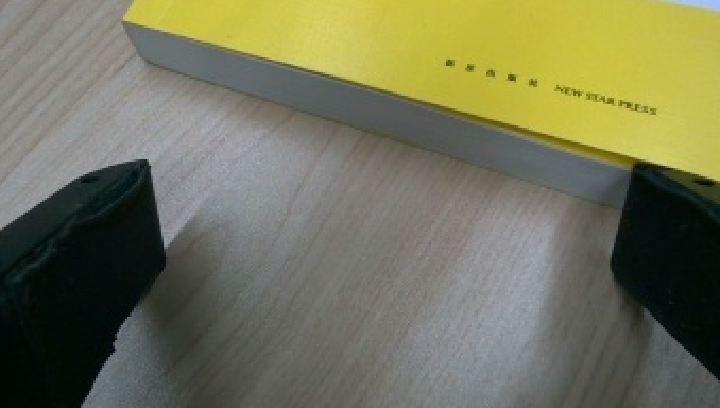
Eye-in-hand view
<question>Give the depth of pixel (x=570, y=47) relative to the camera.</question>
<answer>0.096 meters from the camera.</answer>
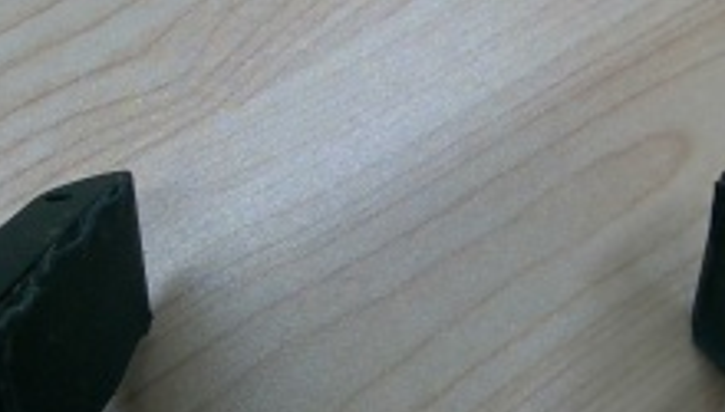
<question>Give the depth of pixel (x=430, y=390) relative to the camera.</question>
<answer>0.099 meters from the camera.</answer>
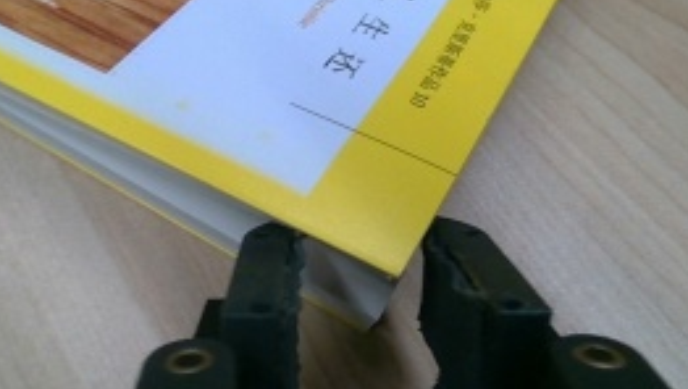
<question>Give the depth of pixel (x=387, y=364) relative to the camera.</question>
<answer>0.118 meters from the camera.</answer>
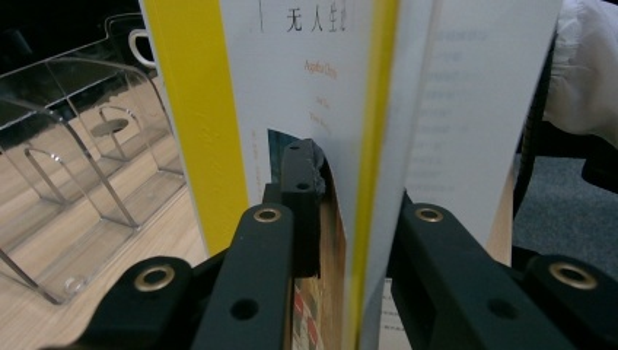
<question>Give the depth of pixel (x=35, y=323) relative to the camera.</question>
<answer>0.233 meters from the camera.</answer>
